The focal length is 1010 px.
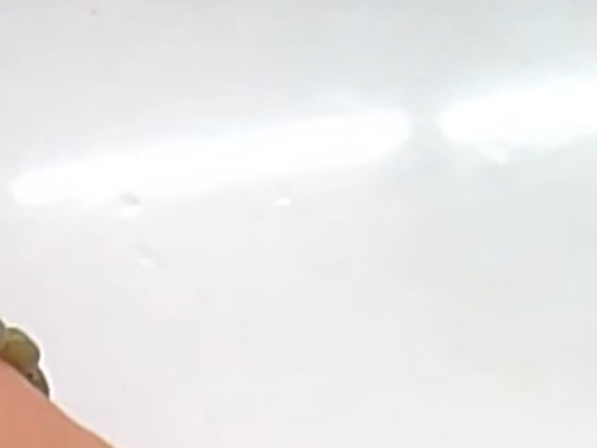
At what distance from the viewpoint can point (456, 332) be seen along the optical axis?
607 millimetres

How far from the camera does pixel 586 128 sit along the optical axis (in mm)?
528

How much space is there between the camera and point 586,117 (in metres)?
0.527

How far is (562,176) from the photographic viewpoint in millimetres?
547

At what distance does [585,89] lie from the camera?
0.518 metres
